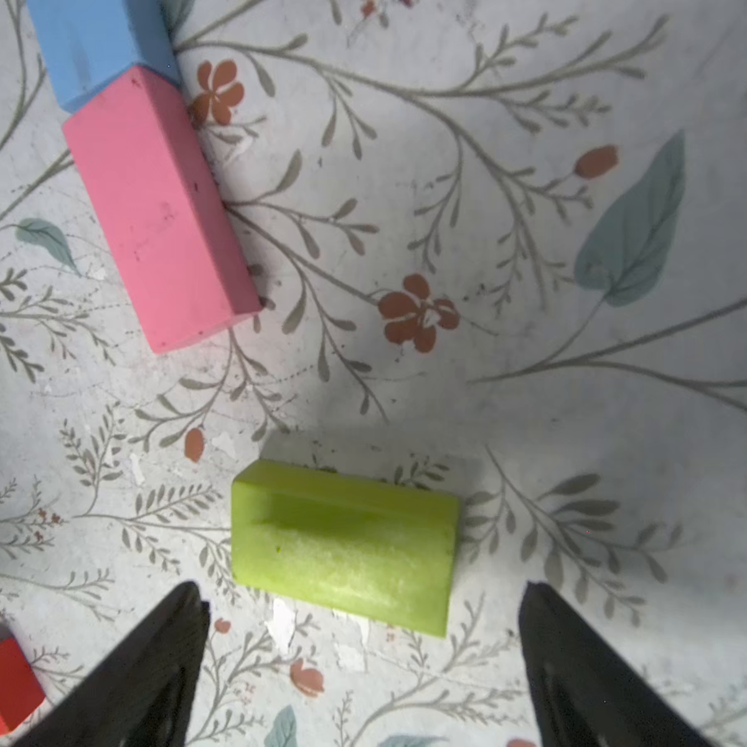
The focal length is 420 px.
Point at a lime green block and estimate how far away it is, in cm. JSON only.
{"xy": [345, 543], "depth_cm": 10.7}
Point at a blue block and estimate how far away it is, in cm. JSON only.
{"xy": [96, 37], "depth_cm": 10.1}
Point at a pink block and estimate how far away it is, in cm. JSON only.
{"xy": [130, 136], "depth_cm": 10.3}
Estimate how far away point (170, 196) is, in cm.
10.3
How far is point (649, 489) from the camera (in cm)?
9.9
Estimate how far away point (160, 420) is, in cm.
13.5
